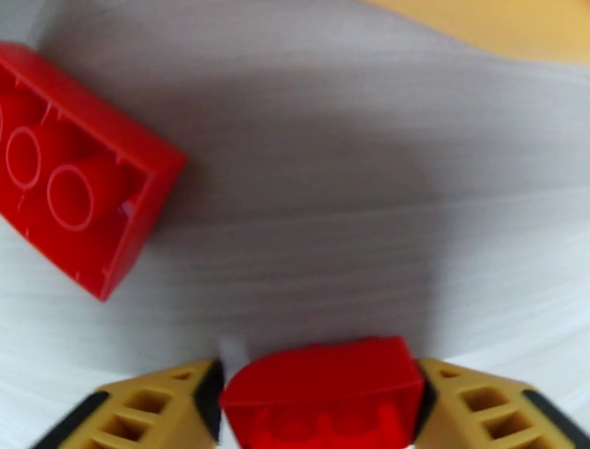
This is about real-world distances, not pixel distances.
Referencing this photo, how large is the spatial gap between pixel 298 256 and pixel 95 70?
2.70 inches

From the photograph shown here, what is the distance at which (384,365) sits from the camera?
7.7 centimetres

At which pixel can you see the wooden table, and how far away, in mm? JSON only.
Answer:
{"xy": [334, 221], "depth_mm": 79}

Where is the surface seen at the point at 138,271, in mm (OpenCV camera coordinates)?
(-41, 12, 82)

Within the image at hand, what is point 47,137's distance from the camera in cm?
5.1

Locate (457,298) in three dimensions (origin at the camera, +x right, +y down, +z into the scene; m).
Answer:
(0.046, 0.021, 0.088)

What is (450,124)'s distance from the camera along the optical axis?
7.2cm

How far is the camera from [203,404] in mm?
74

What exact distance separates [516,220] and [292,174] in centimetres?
6.4

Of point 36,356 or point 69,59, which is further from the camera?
point 36,356

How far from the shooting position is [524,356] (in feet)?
0.33

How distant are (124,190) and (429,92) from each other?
2.77 inches

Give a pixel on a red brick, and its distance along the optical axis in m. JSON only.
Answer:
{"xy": [326, 373], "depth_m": 0.077}

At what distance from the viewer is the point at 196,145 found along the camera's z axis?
0.236 ft

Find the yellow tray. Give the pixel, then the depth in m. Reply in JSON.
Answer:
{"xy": [495, 10], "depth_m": 0.059}

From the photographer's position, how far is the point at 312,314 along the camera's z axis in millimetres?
87

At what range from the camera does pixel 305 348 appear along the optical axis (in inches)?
3.55

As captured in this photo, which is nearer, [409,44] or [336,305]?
[409,44]
